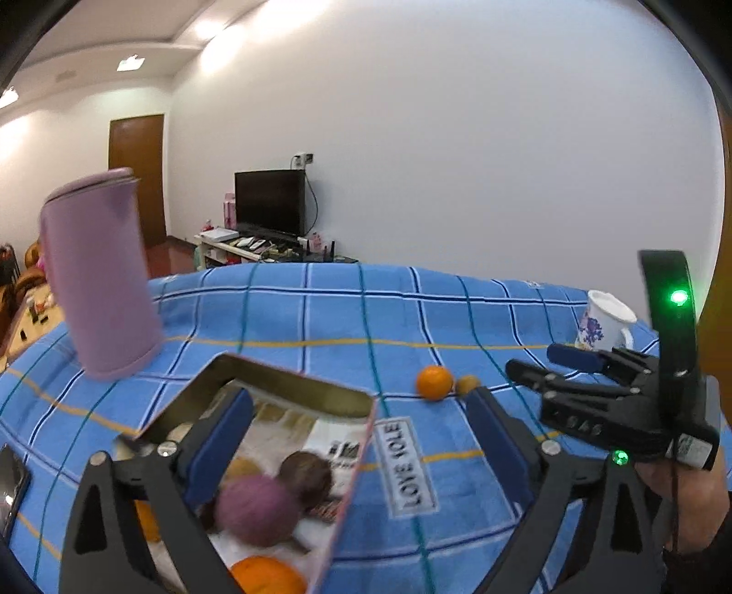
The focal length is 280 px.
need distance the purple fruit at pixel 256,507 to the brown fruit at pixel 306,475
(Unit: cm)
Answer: about 4.7 centimeters
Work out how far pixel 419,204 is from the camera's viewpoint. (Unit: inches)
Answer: about 53.6 inches
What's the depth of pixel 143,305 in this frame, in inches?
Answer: about 10.3 inches
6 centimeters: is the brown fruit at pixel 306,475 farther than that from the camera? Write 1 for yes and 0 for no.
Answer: 1
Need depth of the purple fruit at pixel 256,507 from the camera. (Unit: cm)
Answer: about 11.3 centimeters
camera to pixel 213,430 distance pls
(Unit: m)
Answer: about 0.080 meters
